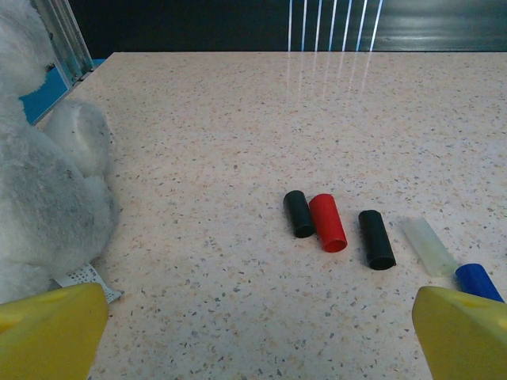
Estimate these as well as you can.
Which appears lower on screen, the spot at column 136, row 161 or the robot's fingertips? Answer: The robot's fingertips.
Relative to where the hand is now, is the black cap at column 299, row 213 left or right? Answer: Right.
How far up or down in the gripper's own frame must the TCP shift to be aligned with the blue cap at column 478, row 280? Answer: Down by 1.9 inches.
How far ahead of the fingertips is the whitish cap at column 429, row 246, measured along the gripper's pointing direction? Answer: Approximately 3.7 inches.
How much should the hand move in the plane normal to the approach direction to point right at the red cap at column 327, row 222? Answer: Right by 1.7 inches / down by 1.4 inches.
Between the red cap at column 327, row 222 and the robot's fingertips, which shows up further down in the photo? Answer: The robot's fingertips.
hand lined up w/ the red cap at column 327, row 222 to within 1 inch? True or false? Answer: False.
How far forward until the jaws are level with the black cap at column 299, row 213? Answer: Approximately 4.2 inches.
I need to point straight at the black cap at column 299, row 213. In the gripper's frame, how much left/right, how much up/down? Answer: Right by 1.1 inches / down by 1.3 inches.
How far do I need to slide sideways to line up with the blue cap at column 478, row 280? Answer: Right by 4.7 inches.
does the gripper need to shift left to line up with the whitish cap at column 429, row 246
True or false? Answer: False.
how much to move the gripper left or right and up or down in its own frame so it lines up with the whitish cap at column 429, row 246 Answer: Right by 4.3 inches / down by 1.9 inches.
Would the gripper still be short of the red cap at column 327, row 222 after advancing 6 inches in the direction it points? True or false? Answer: False.
